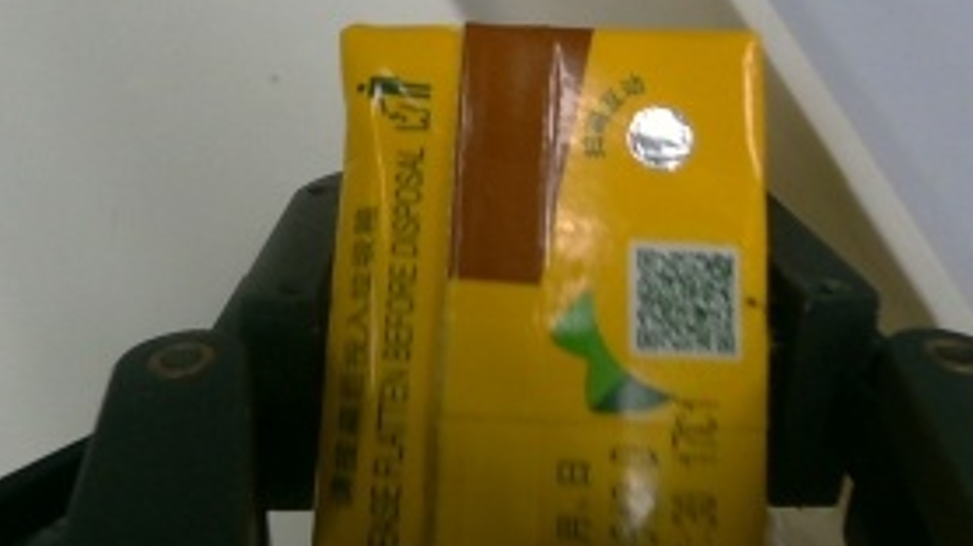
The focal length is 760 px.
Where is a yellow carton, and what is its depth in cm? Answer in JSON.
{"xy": [540, 467], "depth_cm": 7.2}
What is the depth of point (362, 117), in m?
0.08
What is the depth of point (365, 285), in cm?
7.6
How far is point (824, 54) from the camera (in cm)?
18.6
